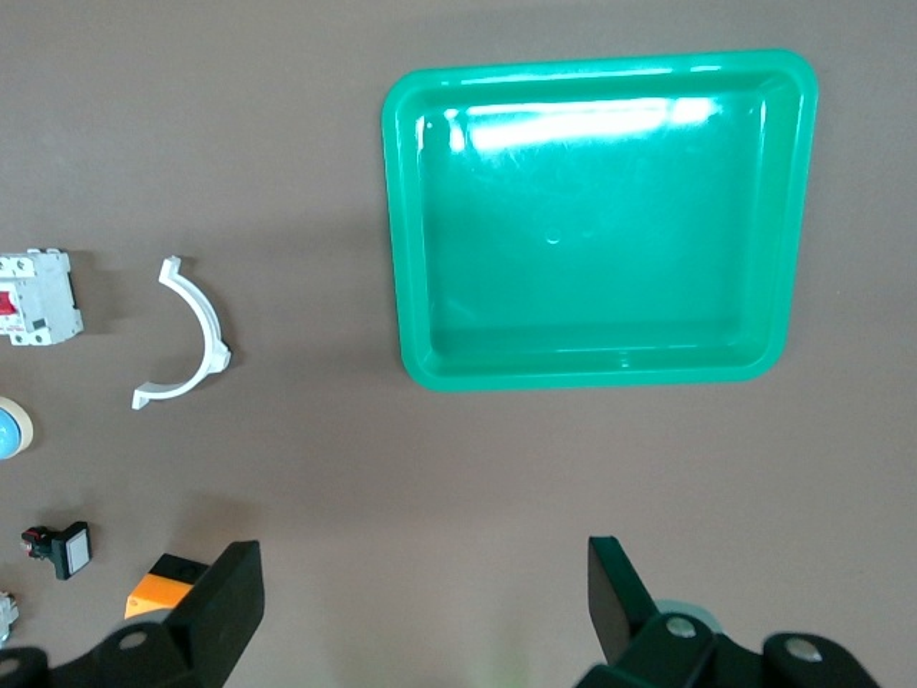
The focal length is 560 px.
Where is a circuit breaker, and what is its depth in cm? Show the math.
Position in the image: (39, 314)
Edges: (41, 251), (41, 344)
Size in the image = 344 - 251 = 93 px
Physical size ≈ 8.1 cm
Depth = focal length * physical size / size in the image = 560 * 8.1 / 93 = 48.8 cm
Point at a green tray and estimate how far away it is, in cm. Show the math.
Position in the image: (596, 214)
Edges: (391, 235), (802, 212)
Size in the image = sqrt((802 - 391)^2 + (235 - 212)^2) = 412 px
Physical size ≈ 33.1 cm
Depth = focal length * physical size / size in the image = 560 * 33.1 / 412 = 45.0 cm
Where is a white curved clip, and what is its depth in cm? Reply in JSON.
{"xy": [218, 354], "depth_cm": 50.3}
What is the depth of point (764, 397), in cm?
51.8
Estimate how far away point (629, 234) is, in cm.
47.5
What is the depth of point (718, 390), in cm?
51.7
